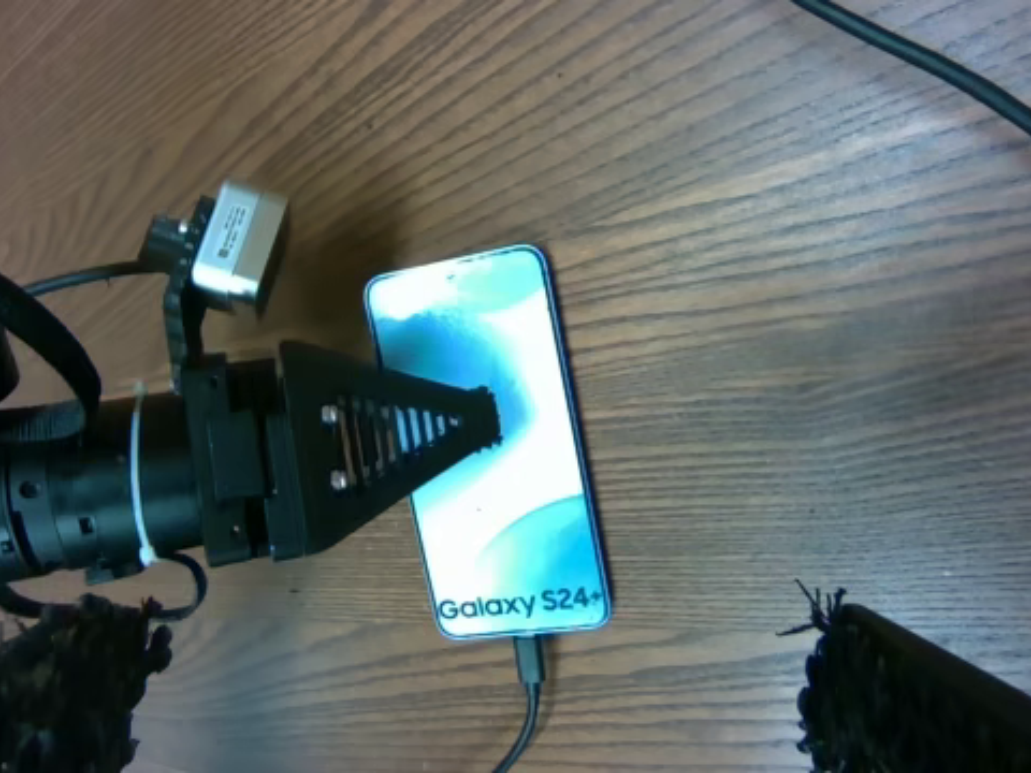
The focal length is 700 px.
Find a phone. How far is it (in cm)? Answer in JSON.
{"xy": [465, 310], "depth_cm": 29.0}
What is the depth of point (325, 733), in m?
0.415
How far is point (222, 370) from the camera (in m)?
0.214
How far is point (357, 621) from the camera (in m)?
0.378
